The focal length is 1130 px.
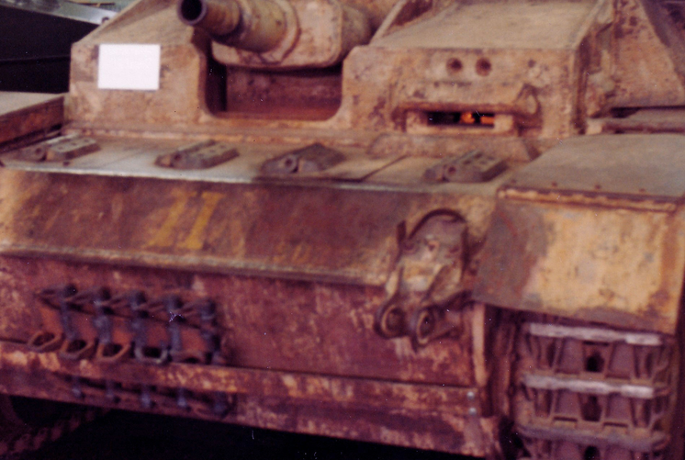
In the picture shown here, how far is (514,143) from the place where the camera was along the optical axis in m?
3.65

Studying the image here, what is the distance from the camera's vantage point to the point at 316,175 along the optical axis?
3.37 meters

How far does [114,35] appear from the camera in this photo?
4536mm

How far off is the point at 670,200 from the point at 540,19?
1465 millimetres

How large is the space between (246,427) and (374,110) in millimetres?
1939

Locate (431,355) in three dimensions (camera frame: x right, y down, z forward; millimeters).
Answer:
(239, 339, 3077)

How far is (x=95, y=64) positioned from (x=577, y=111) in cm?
187

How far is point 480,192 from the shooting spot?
10.3 feet

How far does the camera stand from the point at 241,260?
319 cm

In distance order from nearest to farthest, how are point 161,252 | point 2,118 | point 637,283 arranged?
point 637,283, point 161,252, point 2,118

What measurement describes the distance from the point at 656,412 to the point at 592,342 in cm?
23

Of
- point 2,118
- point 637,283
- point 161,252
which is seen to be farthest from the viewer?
point 2,118

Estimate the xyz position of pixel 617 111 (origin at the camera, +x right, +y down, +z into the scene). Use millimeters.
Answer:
(991, -427, 4088)

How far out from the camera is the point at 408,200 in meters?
3.16

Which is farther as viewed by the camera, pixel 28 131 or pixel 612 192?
pixel 28 131

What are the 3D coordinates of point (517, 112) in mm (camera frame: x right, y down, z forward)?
(571, -384, 3698)

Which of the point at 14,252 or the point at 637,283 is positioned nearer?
the point at 637,283

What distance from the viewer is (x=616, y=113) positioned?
4084mm

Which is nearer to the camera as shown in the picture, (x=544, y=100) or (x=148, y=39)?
(x=544, y=100)

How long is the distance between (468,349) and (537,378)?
231 mm

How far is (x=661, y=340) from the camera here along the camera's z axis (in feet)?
9.00

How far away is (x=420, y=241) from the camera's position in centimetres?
303

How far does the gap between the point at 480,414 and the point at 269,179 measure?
0.93 meters
